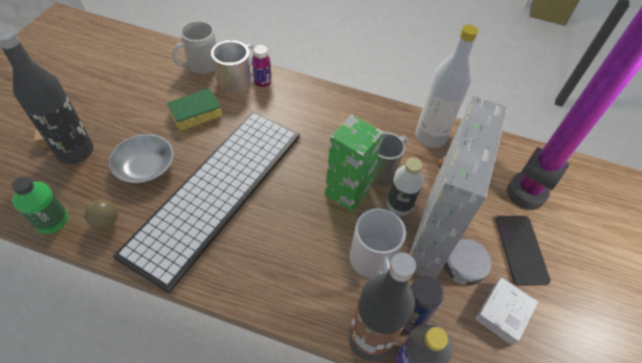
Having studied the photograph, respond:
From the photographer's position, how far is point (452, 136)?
1.078 meters

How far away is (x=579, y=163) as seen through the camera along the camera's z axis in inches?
41.29

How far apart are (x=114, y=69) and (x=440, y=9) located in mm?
2128

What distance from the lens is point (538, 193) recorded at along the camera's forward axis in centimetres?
94.1

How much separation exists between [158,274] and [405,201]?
477 millimetres

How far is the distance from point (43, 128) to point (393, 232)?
69.0 centimetres

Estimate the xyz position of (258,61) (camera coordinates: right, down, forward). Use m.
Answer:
(-0.147, -0.284, 1.078)

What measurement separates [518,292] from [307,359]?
2.963ft

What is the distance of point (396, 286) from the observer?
57.4 cm

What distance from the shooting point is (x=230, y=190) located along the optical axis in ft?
3.088

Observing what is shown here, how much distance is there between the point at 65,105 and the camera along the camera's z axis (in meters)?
0.881

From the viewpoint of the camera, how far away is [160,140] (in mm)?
997

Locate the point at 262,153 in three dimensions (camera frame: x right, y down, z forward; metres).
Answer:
(-0.126, -0.062, 1.000)

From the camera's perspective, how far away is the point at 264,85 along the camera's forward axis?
1134 mm

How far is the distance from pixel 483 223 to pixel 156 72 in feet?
2.796

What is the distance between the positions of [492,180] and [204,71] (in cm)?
74.0

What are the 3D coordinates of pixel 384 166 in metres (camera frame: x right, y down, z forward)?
(0.131, -0.030, 0.930)

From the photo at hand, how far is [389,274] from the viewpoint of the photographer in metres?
0.572
